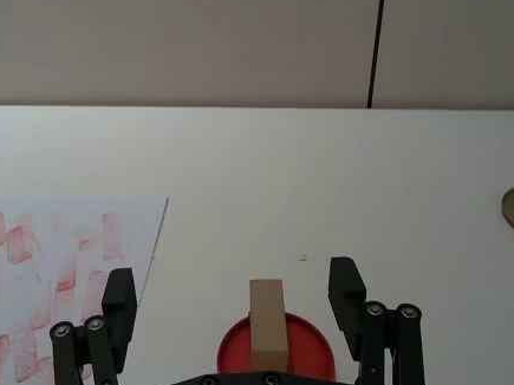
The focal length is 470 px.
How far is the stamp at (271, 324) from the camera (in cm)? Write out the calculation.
Physical size ≈ 1.9 cm
Opposite edges: (249, 326), (286, 324)
Size in the image = √((286 − 249)² + (326 − 324)²) = 37 px
Depth = focal length × physical size ÷ size in the image = 470 × 1.9 ÷ 37 = 24.1 cm
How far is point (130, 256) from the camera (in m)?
0.334
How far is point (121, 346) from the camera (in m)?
0.149
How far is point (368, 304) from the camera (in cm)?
15.6
